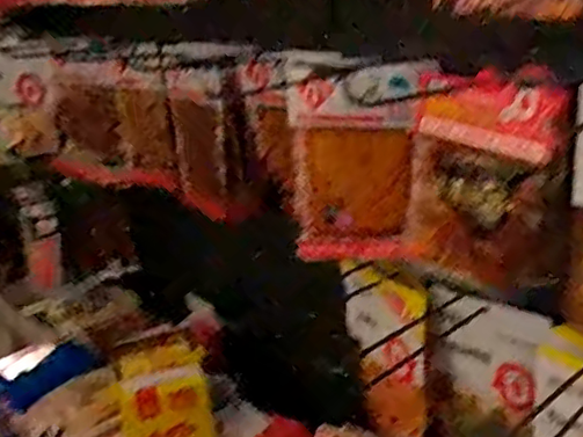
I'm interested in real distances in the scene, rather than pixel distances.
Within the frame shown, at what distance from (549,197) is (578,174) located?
0.159 ft

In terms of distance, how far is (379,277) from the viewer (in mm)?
835

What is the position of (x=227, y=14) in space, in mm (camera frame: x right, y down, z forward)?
(-73, -248, 850)

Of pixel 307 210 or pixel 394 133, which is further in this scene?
pixel 307 210

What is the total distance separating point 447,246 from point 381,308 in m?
0.156

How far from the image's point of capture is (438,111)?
27.66 inches

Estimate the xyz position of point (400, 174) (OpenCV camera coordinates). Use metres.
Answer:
(0.131, -0.053, 0.798)

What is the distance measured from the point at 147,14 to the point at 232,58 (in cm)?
13.2

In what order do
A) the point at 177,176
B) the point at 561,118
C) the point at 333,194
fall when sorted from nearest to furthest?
the point at 561,118 → the point at 333,194 → the point at 177,176

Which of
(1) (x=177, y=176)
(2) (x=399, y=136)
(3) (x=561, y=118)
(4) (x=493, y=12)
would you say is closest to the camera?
(4) (x=493, y=12)

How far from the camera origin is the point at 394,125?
0.770 m

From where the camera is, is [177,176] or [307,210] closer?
[307,210]

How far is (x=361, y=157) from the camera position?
817 millimetres

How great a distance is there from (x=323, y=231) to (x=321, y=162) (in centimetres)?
9.0

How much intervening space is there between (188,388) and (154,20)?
525mm

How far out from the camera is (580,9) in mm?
502

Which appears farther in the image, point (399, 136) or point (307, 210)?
point (307, 210)

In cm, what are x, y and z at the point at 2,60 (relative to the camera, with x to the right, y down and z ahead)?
(-40.9, -22.9, 107.5)

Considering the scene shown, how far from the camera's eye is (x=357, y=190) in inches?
33.19

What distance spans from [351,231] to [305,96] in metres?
0.179

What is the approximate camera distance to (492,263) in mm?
722

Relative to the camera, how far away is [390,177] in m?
0.813

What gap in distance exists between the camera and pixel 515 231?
26.88 inches
